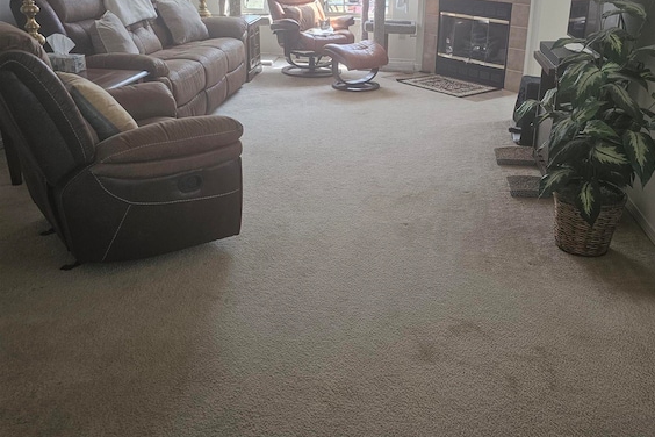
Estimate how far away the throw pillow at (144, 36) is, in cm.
517.2
